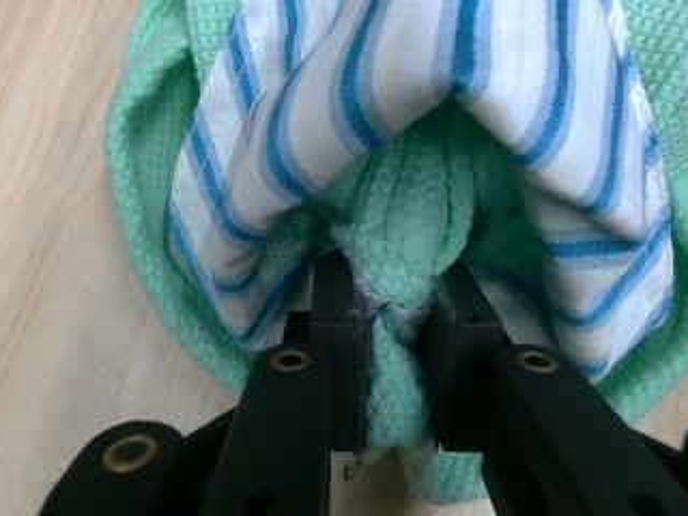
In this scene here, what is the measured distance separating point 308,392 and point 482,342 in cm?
3.0

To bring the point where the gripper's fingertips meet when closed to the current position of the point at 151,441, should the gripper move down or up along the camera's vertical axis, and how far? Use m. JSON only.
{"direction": "down", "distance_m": 0.017}

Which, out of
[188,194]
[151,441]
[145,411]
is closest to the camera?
[151,441]

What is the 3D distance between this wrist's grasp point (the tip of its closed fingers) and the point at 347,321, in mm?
37

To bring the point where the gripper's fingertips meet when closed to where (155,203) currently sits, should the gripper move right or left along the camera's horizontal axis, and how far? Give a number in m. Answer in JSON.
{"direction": "left", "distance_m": 0.050}

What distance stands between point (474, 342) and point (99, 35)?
12.6 cm

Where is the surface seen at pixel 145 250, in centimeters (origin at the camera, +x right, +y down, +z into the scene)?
(-4.9, -0.2, 11.4)

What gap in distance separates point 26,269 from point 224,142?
7.1 cm

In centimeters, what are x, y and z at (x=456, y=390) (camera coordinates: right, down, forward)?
(1.9, 2.2, 7.8)

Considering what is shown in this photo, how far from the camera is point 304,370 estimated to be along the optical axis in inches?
2.74

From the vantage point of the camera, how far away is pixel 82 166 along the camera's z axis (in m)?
0.119

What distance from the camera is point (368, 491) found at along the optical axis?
89 millimetres

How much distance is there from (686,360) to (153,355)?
11.2cm

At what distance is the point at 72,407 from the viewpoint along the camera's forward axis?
109mm

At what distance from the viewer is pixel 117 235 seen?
11.6cm

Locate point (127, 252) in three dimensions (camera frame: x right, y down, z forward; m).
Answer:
(-0.054, -0.001, 0.115)

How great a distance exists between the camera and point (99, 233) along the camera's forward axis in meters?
0.116

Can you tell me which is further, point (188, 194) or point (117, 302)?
point (117, 302)

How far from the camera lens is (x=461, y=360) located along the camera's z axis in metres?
0.077

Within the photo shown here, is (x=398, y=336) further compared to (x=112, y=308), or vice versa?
(x=112, y=308)

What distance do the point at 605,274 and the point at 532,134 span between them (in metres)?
0.028

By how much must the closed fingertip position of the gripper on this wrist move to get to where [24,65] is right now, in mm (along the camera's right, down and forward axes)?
(-97, -59, 12)

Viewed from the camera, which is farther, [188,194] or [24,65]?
[24,65]

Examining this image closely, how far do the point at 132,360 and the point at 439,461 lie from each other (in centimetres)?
7.4

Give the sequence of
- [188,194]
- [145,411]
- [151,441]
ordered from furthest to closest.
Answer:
[145,411] > [188,194] > [151,441]

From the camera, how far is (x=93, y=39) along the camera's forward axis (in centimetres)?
12.6

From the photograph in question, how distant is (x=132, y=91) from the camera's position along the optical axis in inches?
3.63
